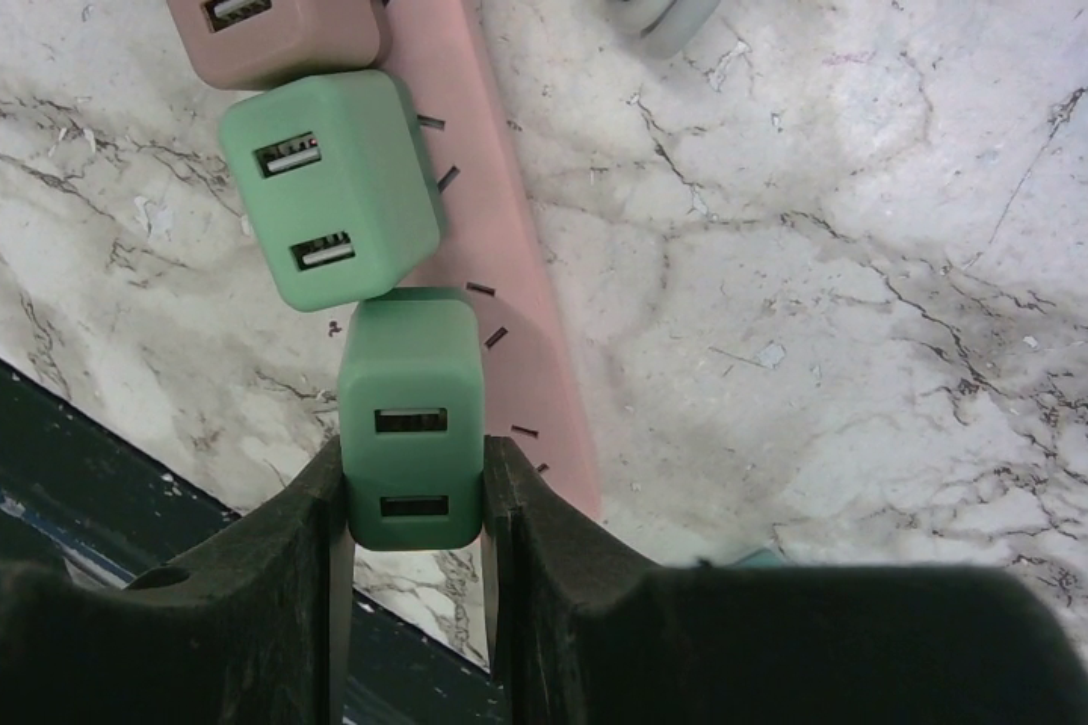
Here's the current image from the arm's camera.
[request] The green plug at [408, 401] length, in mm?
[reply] 53 millimetres or so.
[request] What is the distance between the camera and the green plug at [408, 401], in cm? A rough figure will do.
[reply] The camera is 11 centimetres from the green plug at [408, 401].
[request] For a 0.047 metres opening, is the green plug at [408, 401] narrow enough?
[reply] Yes
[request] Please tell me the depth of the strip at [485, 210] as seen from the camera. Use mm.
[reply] 158 millimetres or so.
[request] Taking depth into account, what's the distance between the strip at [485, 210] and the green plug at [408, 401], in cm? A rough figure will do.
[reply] Somewhere around 6 centimetres.
